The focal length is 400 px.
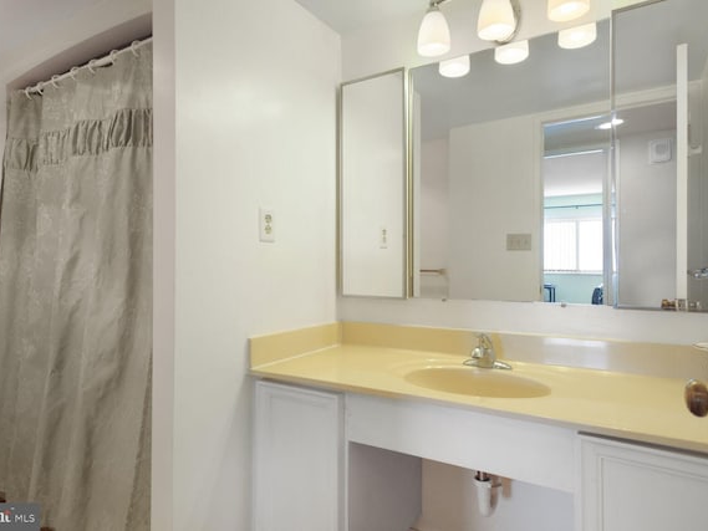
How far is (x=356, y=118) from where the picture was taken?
176 cm

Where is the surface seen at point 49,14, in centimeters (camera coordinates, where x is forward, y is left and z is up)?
(163, 125, 103)

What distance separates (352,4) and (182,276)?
4.11 feet

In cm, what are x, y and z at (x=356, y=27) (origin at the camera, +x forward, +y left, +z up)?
(175, -1, 104)

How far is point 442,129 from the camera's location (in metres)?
1.61

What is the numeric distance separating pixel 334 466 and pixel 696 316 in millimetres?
1175

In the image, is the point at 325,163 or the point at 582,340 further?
the point at 325,163

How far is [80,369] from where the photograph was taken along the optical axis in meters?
1.58

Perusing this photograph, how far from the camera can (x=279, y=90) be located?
4.86ft

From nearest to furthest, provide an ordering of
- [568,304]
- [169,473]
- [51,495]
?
[169,473], [568,304], [51,495]

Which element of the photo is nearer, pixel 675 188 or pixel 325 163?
pixel 675 188

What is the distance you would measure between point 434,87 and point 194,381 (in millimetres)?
1400

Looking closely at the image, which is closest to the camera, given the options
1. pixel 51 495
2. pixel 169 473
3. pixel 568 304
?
pixel 169 473

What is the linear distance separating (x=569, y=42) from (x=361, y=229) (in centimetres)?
100

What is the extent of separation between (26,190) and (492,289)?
2.23 m

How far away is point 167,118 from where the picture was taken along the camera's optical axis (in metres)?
1.15

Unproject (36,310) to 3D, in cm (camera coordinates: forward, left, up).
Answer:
(179, 142, -20)

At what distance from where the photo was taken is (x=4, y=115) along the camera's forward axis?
2091mm

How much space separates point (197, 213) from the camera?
46.9 inches

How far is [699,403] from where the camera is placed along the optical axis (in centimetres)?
60

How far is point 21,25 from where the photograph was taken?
170 cm

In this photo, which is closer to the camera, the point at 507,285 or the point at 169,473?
the point at 169,473

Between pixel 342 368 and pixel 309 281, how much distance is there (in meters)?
0.43
